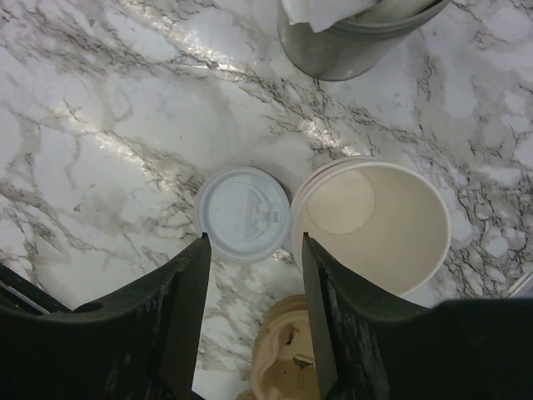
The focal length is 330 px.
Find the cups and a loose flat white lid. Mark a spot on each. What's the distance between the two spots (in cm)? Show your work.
Cups: at (374, 225), depth ≈ 29.2 cm
Loose flat white lid: at (242, 214), depth ≈ 32.2 cm
Gap in the image plane ≈ 12.0 cm
Depth gap = 32.2 - 29.2 = 3.0 cm
Distance = sqrt(gap in the image plane^2 + depth gap^2) = sqrt(12.0^2 + 3.0^2) = 12.4 cm
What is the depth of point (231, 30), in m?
0.30
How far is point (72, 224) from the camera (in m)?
0.35
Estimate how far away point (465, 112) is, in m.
0.30
